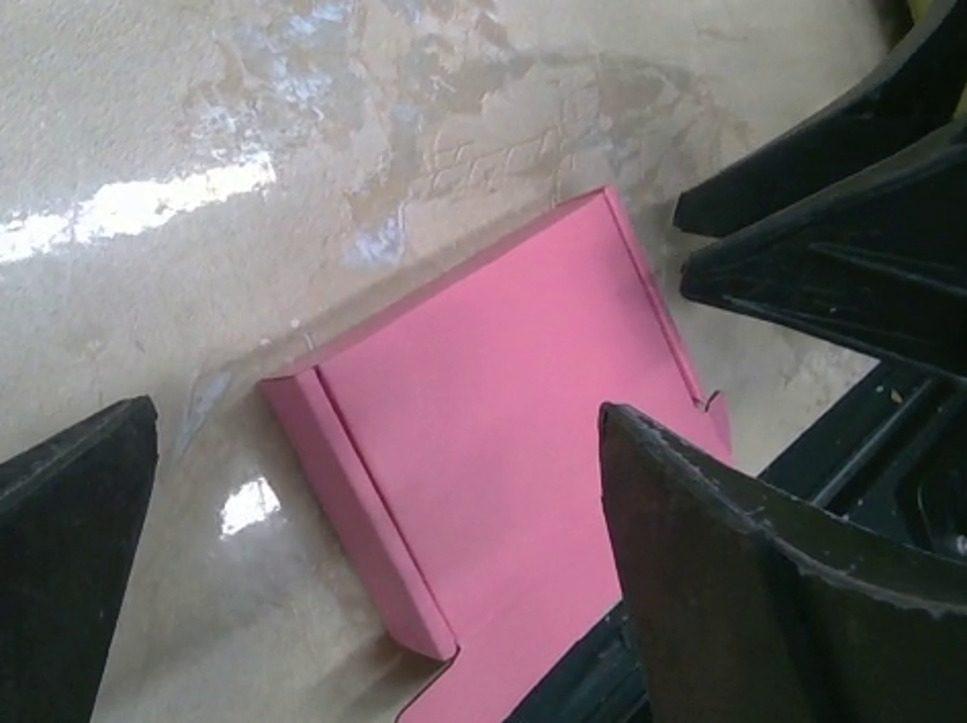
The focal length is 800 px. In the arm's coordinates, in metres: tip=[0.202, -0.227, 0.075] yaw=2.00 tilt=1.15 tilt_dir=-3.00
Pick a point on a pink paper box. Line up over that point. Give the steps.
Pink paper box: pixel (438, 423)
Going straight down, the gripper lands at: (244, 433)
Offset right in the image ≈ 0.042 m
Offset up in the image ≈ 0.003 m
Image right, in the arm's axes = (cos(yaw), sin(yaw)) = (cos(2.00), sin(2.00)) = (-0.416, 0.909)
Image up, in the arm's axes = (-sin(yaw), cos(yaw)) = (-0.909, -0.416)
Move = offset right × image right + offset up × image up = 0.042 × (-0.416, 0.909) + 0.003 × (-0.909, -0.416) = (-0.020, 0.037) m
Goal = tip + move = (0.202, -0.227) + (-0.020, 0.037) = (0.182, -0.190) m
Length of the move = √((-0.020)² + 0.037²) = 0.042 m
Lined up before moving (within 0.02 m)? 0.042 ≥ 0.02, so no
